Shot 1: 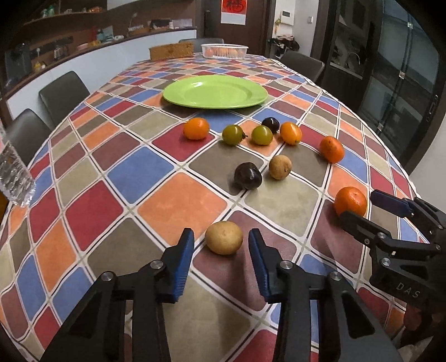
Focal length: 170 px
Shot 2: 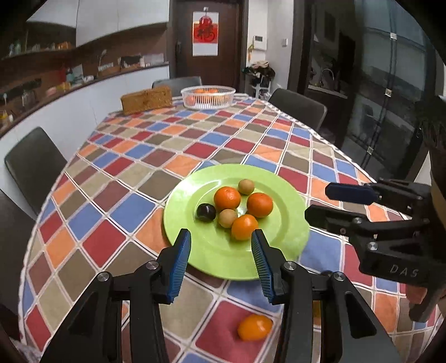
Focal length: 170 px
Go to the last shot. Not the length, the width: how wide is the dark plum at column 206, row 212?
2.8 centimetres.
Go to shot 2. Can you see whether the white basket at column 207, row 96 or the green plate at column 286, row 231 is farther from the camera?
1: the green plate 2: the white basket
2: the white basket
